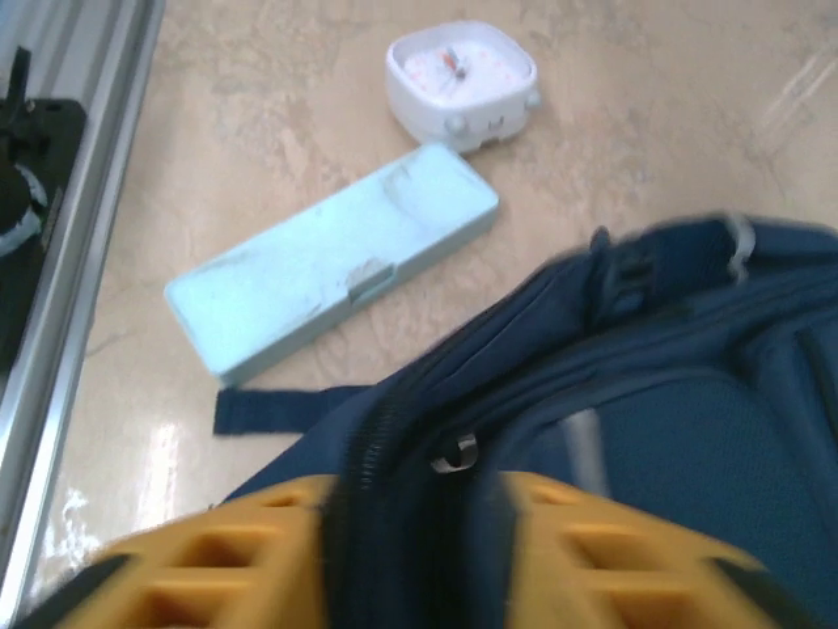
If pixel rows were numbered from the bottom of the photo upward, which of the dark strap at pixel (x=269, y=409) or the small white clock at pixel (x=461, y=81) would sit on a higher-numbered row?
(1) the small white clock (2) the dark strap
(1) the small white clock
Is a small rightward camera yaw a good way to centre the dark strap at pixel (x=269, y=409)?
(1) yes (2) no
(2) no
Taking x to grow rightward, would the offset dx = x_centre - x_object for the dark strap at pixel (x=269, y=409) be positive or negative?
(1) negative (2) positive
(2) positive
